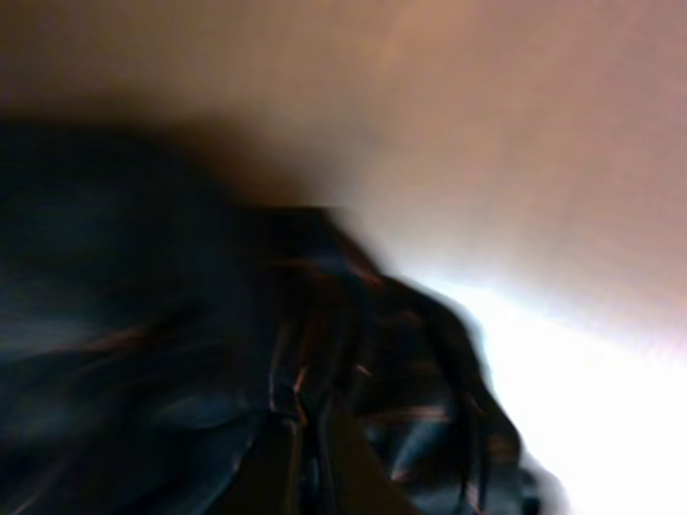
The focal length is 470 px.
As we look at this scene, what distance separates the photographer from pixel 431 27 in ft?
0.588

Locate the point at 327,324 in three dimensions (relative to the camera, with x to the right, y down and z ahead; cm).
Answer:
(-0.7, 2.6, 17.9)

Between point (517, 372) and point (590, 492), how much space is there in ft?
0.264

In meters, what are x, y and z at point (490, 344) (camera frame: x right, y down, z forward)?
(0.065, 0.039, 0.213)

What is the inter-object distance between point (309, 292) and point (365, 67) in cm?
8.9

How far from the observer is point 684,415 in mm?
237

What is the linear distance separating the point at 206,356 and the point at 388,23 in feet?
0.475

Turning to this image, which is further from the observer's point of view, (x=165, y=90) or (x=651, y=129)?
(x=651, y=129)

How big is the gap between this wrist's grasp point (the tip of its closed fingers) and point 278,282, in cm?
9.0

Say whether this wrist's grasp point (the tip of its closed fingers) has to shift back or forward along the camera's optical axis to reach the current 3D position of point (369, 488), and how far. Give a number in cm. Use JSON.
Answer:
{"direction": "back", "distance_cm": 3.6}

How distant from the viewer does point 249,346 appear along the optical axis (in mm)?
176

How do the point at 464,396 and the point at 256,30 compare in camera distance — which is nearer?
the point at 256,30

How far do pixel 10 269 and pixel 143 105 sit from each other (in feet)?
0.261

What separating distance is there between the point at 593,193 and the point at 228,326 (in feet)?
0.530

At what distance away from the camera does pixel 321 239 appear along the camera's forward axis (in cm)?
18.6

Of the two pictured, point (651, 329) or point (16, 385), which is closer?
point (16, 385)

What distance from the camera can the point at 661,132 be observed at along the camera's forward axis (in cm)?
20.3

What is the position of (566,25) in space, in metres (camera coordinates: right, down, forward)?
(0.086, -0.091, 0.187)

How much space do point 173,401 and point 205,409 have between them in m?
0.013

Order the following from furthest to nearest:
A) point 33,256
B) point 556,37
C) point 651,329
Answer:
point 651,329 > point 556,37 > point 33,256

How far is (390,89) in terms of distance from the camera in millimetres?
182

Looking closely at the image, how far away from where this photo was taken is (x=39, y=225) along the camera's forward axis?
0.164 m

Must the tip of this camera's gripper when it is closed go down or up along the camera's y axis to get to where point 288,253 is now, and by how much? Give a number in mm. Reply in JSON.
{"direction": "up", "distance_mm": 36}

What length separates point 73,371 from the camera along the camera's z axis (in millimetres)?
177

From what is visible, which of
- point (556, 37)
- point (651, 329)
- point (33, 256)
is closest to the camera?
point (33, 256)

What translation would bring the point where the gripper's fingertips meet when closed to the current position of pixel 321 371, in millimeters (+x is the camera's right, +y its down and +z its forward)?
(-1, 8, 81)

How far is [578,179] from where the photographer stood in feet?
0.662
